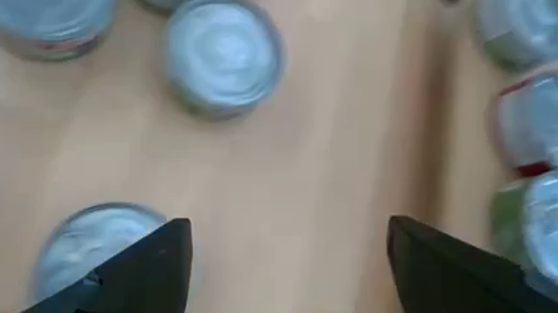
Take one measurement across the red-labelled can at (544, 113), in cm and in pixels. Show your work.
Actual size ≈ 7.7 cm
Edge pixels: (538, 75), (554, 169)
Size in pixels = √((554 - 538)² + (169 - 75)²) = 95 px
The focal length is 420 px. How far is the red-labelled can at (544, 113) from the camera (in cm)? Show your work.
Distance = focal length × actual size / size in pixels = 420 × 7.7 / 95 = 34.0 cm
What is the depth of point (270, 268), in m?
0.305
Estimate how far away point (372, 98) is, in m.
0.368
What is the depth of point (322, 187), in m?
0.333
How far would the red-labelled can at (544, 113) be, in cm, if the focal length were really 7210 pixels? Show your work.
Distance = focal length × actual size / size in pixels = 7210 × 7.7 / 95 = 584.4 cm
